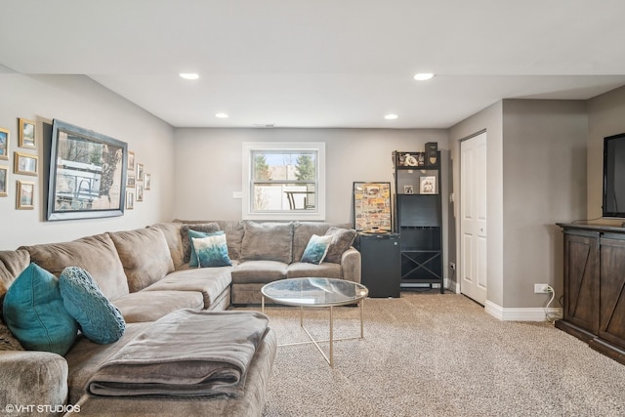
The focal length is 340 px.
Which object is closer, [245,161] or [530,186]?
[530,186]

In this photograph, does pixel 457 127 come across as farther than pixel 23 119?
Yes

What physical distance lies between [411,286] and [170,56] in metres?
4.15

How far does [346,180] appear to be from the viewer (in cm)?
491

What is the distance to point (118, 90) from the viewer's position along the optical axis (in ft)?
10.8

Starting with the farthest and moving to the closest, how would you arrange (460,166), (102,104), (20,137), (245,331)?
(460,166) → (102,104) → (20,137) → (245,331)

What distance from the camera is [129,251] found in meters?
2.92

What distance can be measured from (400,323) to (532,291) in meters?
1.43

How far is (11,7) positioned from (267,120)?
2954 mm

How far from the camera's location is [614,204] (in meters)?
2.97

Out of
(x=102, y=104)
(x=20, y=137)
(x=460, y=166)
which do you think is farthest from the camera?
(x=460, y=166)

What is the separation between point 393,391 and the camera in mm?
2125

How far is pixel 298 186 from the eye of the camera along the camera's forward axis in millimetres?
4969

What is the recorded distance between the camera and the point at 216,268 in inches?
152

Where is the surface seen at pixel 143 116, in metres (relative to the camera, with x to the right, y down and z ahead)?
(-1.97, -1.07, 3.93)

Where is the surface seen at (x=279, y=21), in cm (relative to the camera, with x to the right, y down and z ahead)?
(-17, -95, 171)

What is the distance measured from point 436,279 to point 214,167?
3.50m

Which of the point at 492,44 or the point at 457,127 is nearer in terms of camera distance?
the point at 492,44

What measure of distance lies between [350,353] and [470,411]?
956 millimetres

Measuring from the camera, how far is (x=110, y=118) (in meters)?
3.29

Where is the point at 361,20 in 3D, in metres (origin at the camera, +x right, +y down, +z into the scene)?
(0.25, -0.94, 1.68)

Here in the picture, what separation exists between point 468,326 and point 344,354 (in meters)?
1.42

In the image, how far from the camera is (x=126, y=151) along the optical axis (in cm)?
347
